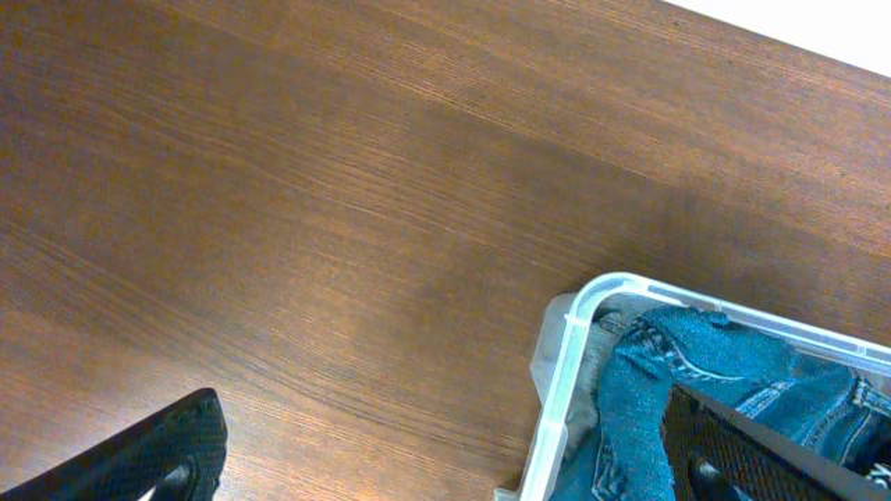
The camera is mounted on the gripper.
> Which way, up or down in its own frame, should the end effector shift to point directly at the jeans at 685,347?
down
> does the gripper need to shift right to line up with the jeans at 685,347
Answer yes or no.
yes
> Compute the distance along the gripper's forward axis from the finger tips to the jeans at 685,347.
approximately 124 mm
